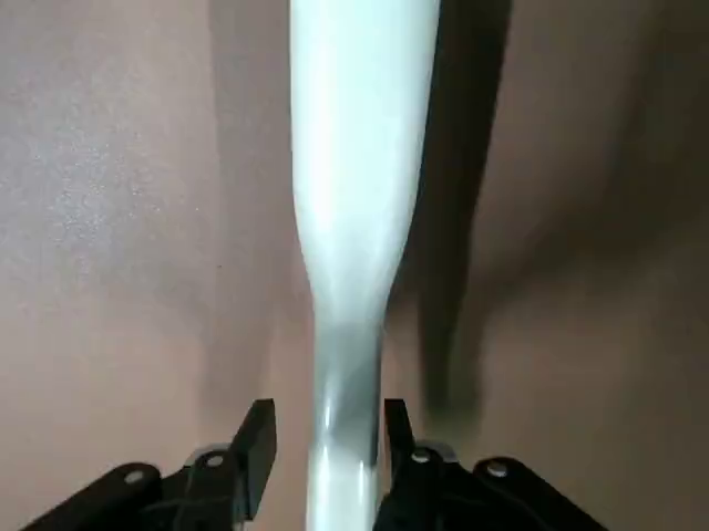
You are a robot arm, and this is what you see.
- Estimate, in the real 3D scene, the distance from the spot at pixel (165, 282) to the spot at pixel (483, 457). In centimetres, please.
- roughly 19.1 centimetres
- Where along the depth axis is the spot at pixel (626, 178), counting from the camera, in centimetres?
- roughly 17.8 centimetres
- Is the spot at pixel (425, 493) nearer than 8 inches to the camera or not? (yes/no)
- yes
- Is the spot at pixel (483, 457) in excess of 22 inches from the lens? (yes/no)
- no
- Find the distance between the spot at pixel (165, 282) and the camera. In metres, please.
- roughly 0.195 metres
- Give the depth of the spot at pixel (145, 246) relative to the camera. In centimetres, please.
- roughly 18.9 centimetres
